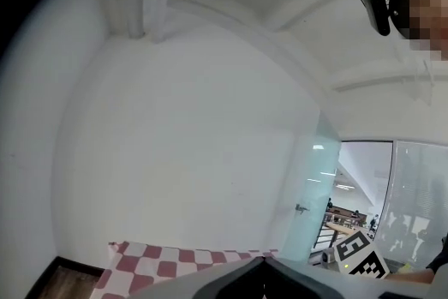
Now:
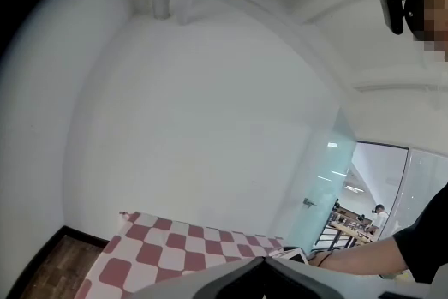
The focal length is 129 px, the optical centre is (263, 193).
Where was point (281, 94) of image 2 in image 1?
[261, 104]
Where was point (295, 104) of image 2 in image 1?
[276, 111]
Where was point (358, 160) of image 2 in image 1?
[345, 159]
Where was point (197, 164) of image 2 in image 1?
[183, 184]
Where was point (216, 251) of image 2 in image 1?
hidden
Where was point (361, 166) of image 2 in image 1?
[349, 164]
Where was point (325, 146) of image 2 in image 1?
[310, 150]
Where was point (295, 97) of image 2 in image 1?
[275, 105]
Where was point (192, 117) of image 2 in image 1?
[173, 136]
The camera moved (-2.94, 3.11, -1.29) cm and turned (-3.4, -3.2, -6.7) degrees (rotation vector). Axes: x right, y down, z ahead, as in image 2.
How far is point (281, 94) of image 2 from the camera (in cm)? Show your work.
Same point in image 1: (261, 104)
Lens distortion: too large to triangulate
Depth ≈ 107.4 cm
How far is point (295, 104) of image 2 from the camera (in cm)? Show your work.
Same point in image 1: (276, 111)
Lens distortion: too large to triangulate
Depth ≈ 117.9 cm
